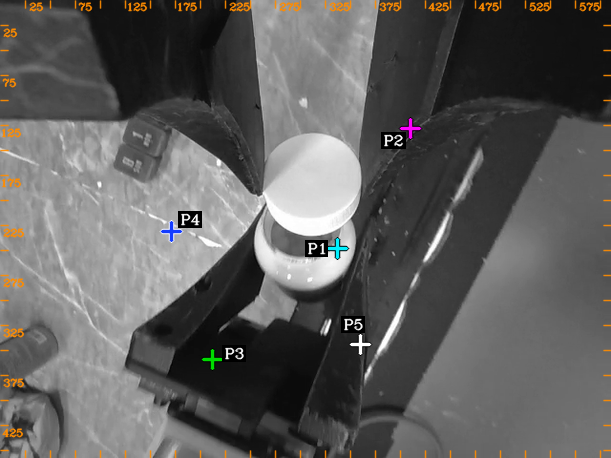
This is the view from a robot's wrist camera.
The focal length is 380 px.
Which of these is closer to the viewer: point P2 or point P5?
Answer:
point P2
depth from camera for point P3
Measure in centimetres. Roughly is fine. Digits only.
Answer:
17
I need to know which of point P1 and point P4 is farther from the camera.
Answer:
point P4
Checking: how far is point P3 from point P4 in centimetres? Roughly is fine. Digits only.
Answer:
27
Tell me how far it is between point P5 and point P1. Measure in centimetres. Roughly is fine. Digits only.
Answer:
4
